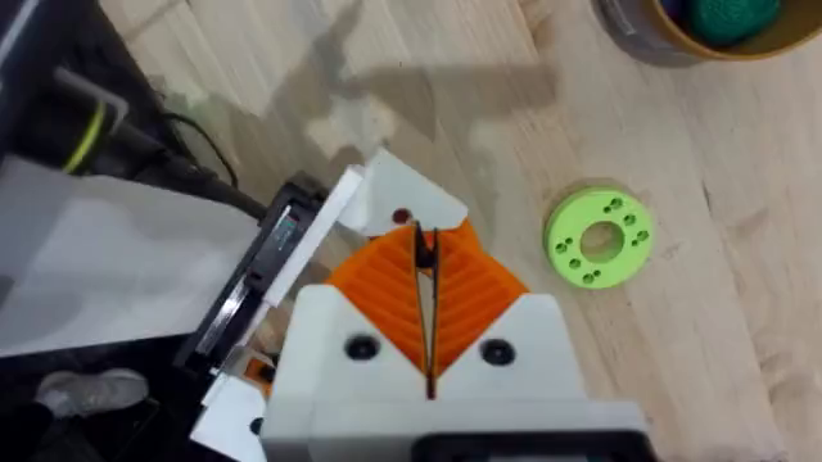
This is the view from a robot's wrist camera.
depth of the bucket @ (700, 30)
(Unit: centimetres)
I'd say 31.6cm.
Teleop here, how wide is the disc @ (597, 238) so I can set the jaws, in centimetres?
8.5cm wide.
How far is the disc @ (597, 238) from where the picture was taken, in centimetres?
Roughly 40.8cm from the viewpoint.
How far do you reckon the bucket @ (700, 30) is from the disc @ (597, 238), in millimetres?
Looks like 174mm.
